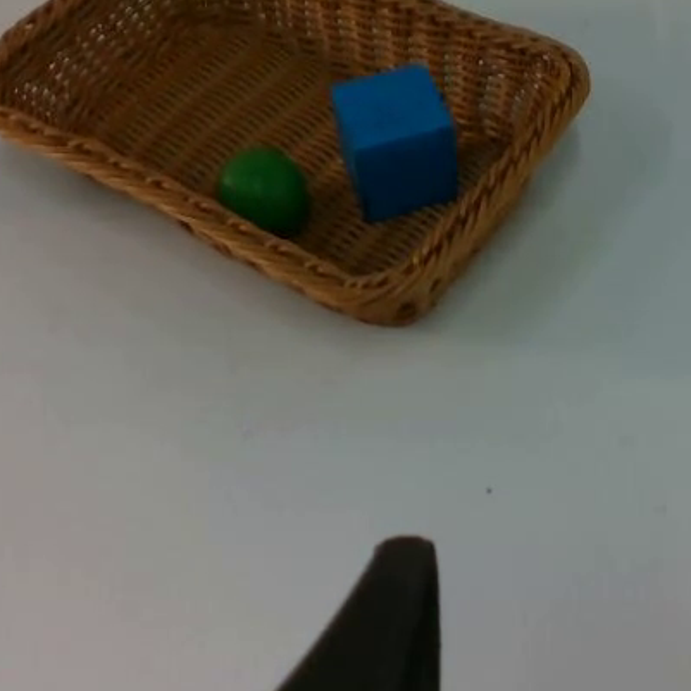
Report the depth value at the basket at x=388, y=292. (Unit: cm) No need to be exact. The z-distance from the camera to the basket at x=388, y=292 is 44 cm.
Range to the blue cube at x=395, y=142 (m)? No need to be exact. From the viewpoint of this photo, the blue cube at x=395, y=142 is 0.50 m away.
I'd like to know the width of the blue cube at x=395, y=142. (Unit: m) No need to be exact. In reality, the blue cube at x=395, y=142 is 0.06 m wide.
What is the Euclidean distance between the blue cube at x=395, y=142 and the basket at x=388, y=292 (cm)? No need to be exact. As the crow flies, the blue cube at x=395, y=142 to the basket at x=388, y=292 is 9 cm.
